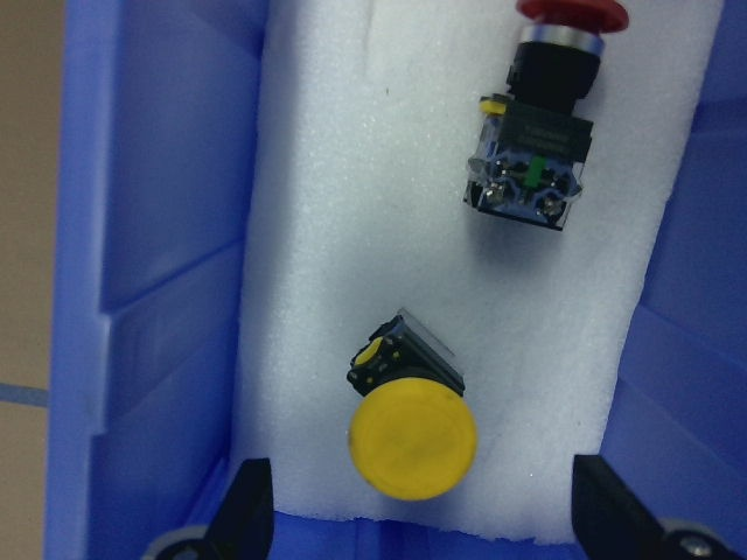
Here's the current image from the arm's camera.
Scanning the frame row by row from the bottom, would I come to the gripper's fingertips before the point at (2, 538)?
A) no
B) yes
A) no
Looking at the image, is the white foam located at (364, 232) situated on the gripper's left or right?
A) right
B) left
B) left
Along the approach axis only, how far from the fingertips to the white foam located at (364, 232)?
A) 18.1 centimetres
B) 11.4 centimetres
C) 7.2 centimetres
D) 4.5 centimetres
C) 7.2 centimetres
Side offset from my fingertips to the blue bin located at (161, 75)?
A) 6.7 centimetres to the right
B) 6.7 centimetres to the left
B) 6.7 centimetres to the left
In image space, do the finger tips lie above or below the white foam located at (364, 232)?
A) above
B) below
B) below
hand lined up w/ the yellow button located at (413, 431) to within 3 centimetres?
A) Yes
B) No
A) Yes
